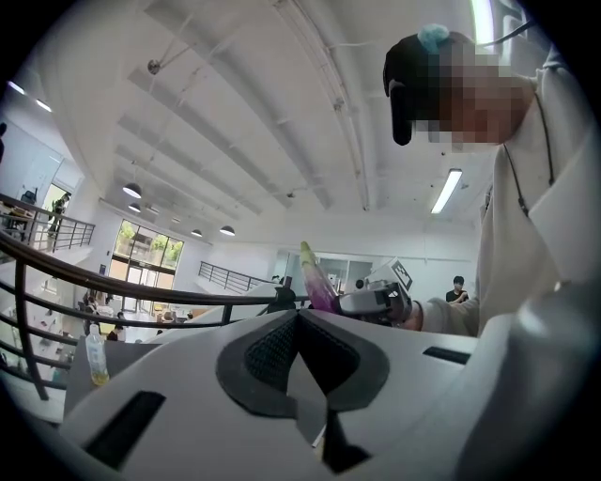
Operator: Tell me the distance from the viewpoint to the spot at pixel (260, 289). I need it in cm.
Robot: Approx. 312.7 cm
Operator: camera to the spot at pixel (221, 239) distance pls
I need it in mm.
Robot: Approx. 6575 mm
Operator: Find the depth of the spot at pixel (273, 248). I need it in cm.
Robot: Approx. 514.5 cm
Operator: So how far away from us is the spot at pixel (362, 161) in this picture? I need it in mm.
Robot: Approx. 2112 mm
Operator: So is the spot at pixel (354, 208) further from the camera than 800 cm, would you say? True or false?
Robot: False
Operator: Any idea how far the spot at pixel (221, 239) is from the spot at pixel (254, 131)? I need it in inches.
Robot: Approx. 220.6 in
